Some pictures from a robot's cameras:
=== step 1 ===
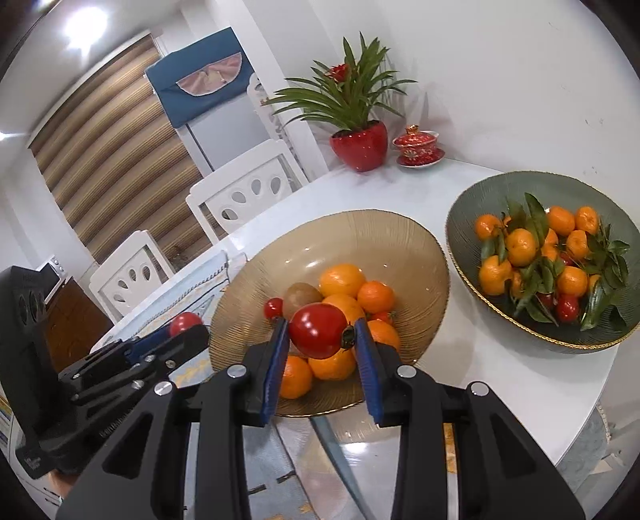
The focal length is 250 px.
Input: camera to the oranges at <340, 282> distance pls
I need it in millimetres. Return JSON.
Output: {"estimate_mm": 278}
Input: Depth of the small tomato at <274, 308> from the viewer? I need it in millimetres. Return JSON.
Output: {"estimate_mm": 305}
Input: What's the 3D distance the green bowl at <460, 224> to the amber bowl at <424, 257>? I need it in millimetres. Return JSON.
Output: {"estimate_mm": 62}
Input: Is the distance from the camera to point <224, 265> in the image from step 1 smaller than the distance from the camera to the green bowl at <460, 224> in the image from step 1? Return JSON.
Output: {"estimate": false}
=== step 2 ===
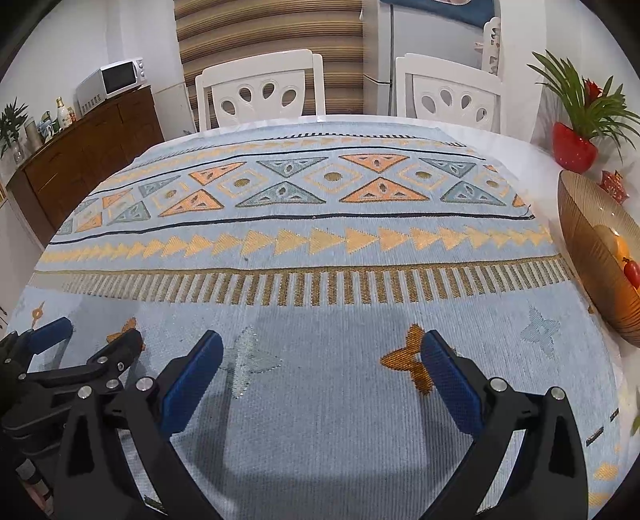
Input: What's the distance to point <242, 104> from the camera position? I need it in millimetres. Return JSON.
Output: {"estimate_mm": 557}
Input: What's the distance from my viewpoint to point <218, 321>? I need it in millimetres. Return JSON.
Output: {"estimate_mm": 146}
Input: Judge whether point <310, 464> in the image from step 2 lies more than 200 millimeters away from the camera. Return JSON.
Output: {"estimate": false}
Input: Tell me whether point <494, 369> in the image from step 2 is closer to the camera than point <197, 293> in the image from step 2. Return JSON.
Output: {"estimate": true}
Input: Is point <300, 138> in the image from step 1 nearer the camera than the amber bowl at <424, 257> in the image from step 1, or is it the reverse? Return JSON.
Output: {"estimate": "amber bowl at <424, 257> in the image from step 1"}
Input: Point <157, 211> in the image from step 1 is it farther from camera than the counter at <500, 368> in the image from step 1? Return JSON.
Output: {"estimate": true}
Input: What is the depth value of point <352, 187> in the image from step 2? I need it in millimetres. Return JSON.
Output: {"estimate_mm": 235}
